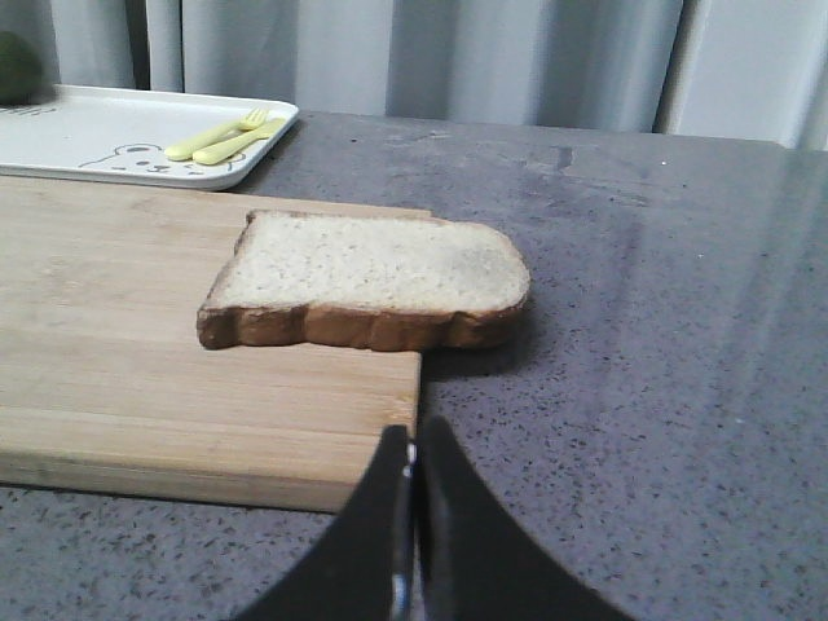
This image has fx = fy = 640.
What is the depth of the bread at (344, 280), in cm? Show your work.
True size ≈ 13.4 cm
Edges: (216, 279), (528, 282)
Size in the image = √((528 − 216)² + (282 − 279)²) = 312 px
Distance from the camera = focal length × true size / size in the image = 640 × 13.4 / 312 = 27.5 cm
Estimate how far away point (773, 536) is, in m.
0.203
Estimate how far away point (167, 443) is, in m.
0.202
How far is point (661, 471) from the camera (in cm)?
22.7
